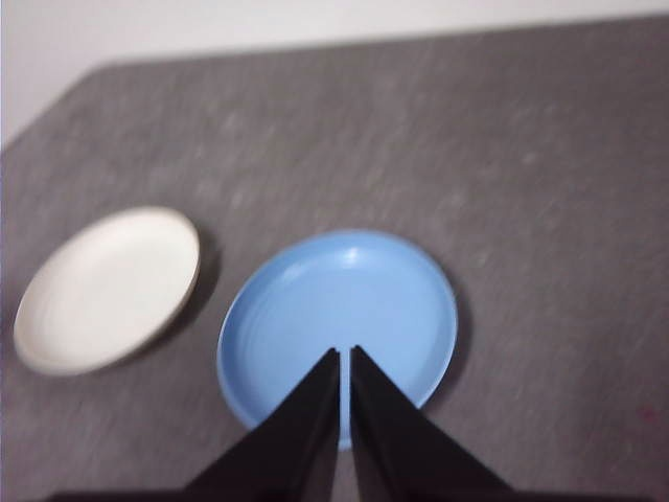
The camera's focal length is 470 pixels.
From the camera's point of view, is the blue plate @ (337,315) more than 8.2 inches away? yes
the depth at the white plate @ (106,288) (inches)? Just the number. 20
So is the spot at (107,235) further from the camera than 29 inches, would you say? no
What's the distance to the spot at (130,114) from the camera position (inches)? Just the number. 30
Check whether the spot at (214,35) lies at a greater depth than the spot at (50,45). no
Find the depth of the spot at (59,372). Give it in inches. Just the number. 18
